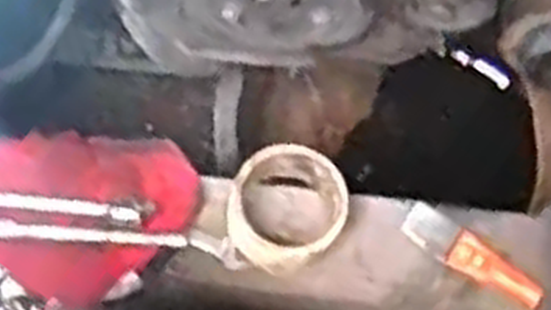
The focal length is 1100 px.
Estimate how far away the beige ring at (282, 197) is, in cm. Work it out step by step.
Edge pixels: (285, 144), (285, 271)
Real size: about 10.2 cm
Size in the image = 271 - 144 = 127 px
Distance from the camera = focal length * real size / size in the image = 1100 * 10.2 / 127 = 88.3 cm
